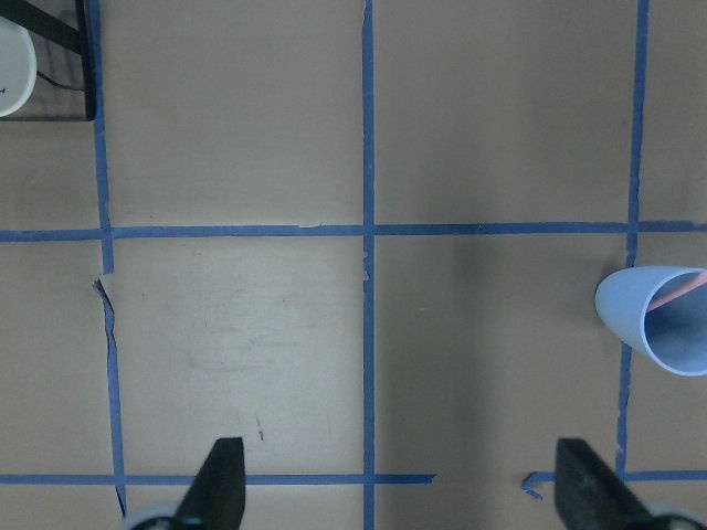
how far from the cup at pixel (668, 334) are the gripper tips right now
Approximately 38.7 cm
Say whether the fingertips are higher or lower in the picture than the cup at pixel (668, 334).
Lower
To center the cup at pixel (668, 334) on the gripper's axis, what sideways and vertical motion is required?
Right 26.1 cm, then down 3.2 cm
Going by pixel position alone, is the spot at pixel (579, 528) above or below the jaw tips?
Below
